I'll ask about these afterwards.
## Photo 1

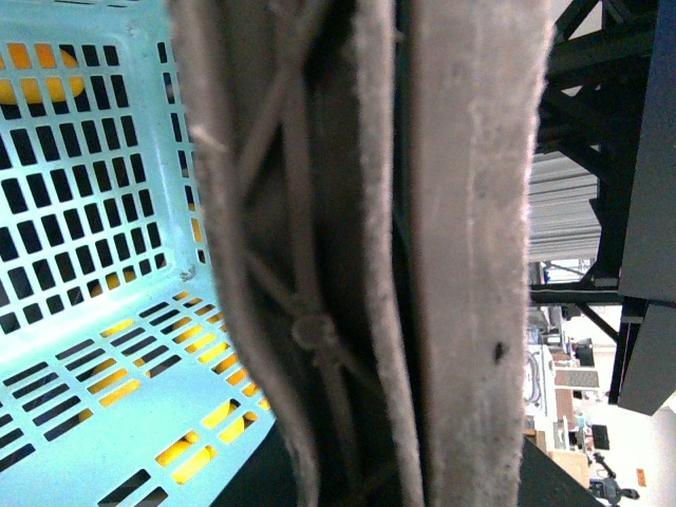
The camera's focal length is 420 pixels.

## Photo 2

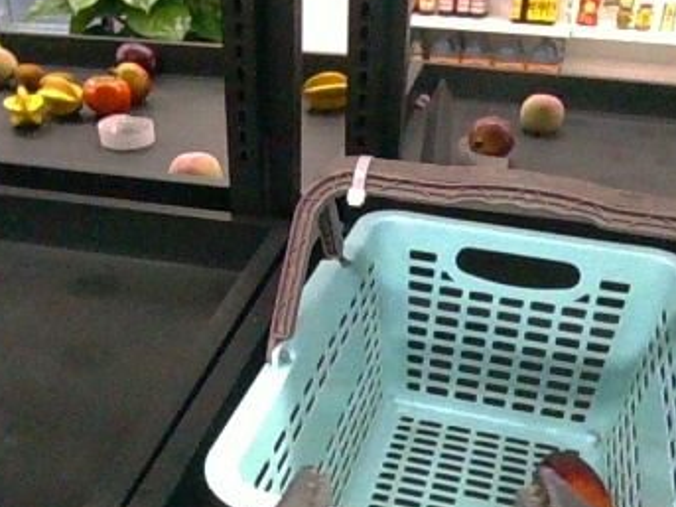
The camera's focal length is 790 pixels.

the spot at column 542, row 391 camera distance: 70.9 cm
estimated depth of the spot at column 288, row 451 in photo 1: 6.3 cm
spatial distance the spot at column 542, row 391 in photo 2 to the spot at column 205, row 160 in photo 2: 65.0 cm
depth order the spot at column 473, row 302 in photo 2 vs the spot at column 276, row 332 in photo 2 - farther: The spot at column 473, row 302 in photo 2
